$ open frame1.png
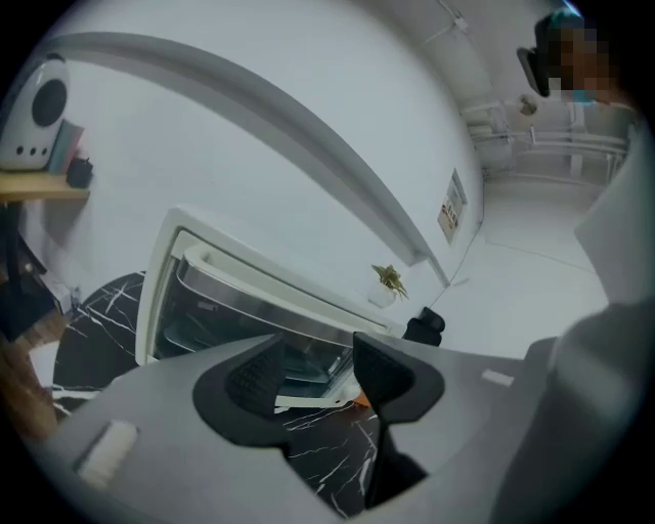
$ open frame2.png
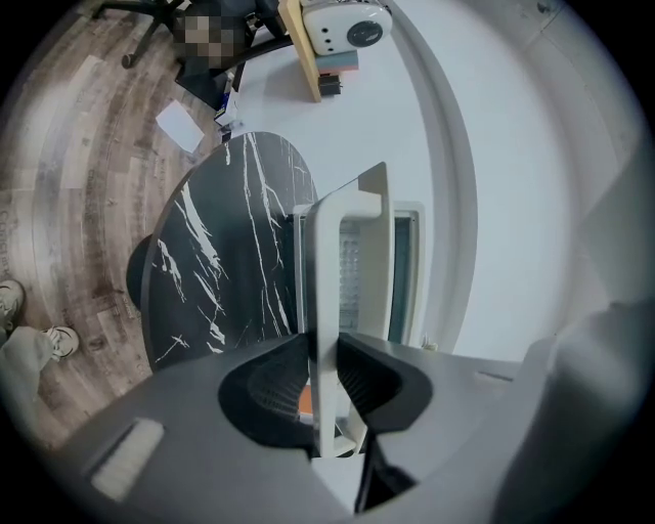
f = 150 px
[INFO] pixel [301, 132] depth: 73.8 cm
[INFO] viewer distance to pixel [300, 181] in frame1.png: 66.5 cm
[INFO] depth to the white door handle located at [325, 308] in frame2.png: 9.4 cm
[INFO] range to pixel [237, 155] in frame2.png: 15.4 cm
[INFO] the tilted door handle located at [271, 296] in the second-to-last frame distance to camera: 12.7 cm
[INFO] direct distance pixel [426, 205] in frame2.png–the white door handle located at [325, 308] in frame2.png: 88.5 cm
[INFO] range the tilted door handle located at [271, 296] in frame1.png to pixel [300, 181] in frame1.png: 66.7 cm
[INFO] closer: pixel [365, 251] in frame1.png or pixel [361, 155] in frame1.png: pixel [361, 155] in frame1.png
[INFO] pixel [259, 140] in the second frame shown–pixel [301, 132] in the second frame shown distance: 77.2 cm
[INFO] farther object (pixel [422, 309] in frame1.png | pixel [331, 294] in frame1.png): pixel [422, 309] in frame1.png
